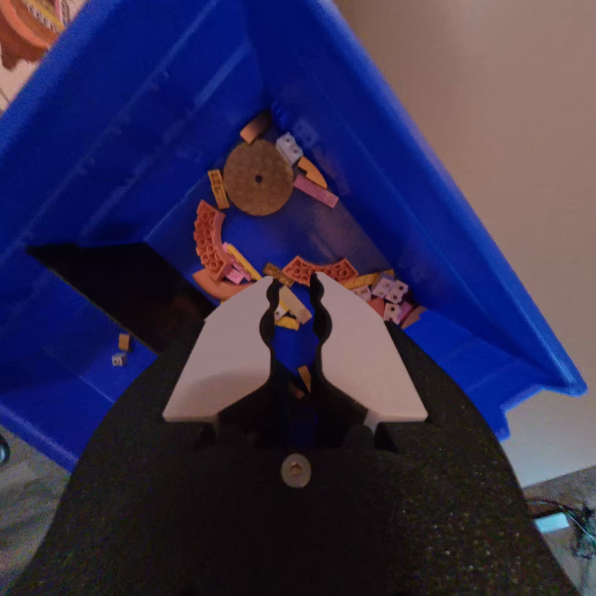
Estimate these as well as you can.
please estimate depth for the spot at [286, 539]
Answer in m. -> About 0.041 m.
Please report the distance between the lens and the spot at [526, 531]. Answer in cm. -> About 4.5 cm.
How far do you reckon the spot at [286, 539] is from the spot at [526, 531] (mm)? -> About 43 mm.
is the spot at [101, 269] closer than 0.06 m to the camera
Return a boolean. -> False
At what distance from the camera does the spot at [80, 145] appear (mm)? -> About 98 mm.
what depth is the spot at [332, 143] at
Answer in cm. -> About 12.3 cm.
